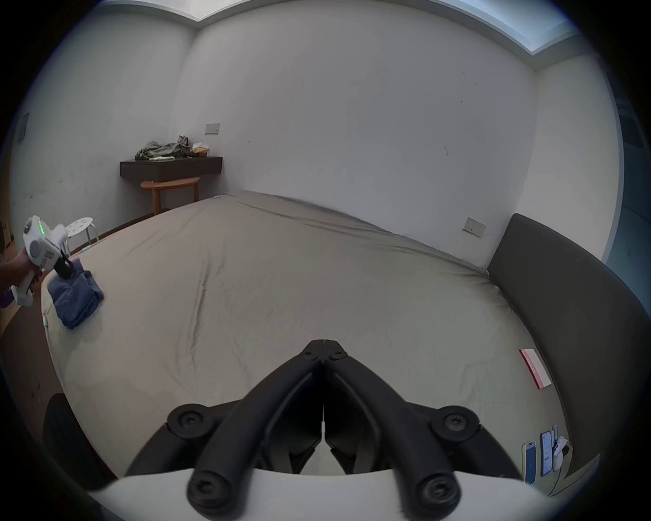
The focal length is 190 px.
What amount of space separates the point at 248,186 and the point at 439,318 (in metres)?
1.524

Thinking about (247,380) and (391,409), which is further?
(247,380)

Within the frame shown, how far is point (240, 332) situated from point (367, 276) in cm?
46.9

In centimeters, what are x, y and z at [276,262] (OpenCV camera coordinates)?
(-16.6, 0.5, 64.1)

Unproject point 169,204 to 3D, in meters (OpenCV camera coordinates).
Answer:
(-1.739, -0.622, 1.615)

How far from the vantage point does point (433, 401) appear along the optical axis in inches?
11.92

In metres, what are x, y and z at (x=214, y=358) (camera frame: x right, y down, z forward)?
(-0.216, 0.188, 0.302)

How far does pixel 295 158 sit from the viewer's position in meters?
1.212

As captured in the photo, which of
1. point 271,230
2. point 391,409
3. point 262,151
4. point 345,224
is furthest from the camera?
point 262,151

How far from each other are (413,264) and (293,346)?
72.3 cm

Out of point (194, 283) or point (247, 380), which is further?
point (194, 283)

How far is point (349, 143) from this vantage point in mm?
1087

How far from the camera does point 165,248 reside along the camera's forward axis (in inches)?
21.11

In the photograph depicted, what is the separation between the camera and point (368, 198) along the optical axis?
1212 millimetres

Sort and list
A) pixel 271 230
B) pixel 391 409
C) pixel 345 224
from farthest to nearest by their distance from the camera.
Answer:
pixel 345 224 → pixel 271 230 → pixel 391 409

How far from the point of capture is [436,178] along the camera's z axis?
3.390 feet

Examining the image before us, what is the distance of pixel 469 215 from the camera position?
105.5 centimetres

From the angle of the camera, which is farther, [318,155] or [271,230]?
[318,155]

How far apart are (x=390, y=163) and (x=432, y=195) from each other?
0.342 m

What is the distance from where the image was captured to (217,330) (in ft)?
1.171

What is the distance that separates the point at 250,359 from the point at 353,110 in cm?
136.4

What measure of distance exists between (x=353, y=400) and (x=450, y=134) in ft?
4.649

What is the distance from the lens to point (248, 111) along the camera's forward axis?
1110 mm
